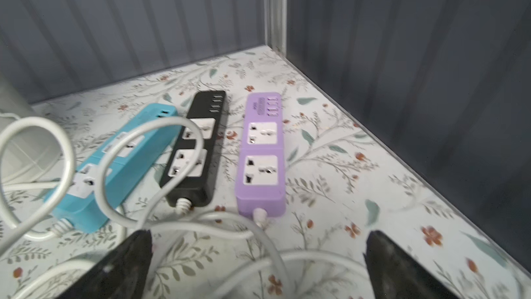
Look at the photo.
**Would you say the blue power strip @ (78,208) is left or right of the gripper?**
left

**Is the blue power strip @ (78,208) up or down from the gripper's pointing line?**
down

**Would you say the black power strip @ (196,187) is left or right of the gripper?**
left

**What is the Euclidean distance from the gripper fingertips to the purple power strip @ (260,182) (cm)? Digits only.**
11.7

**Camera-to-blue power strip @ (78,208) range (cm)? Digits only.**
19.4

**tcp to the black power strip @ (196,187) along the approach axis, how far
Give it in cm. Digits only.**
10.1

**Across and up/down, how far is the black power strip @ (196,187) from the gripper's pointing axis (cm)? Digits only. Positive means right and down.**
(-6.3, 6.5)

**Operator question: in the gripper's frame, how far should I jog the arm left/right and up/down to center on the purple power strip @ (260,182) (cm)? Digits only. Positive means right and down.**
(-0.2, 5.8)

